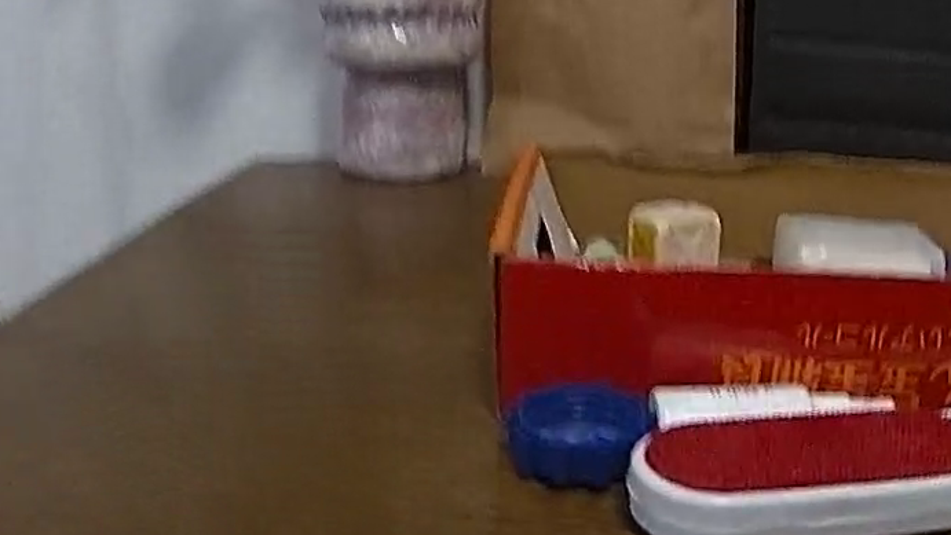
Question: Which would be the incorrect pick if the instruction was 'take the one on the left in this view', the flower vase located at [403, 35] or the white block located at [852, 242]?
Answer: the white block

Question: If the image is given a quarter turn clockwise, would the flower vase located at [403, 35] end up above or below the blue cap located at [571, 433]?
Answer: above

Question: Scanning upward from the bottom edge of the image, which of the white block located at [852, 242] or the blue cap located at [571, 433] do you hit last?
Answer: the white block

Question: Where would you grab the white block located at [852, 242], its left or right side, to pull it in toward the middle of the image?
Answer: left

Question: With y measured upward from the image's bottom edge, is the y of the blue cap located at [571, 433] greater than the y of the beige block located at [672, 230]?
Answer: no

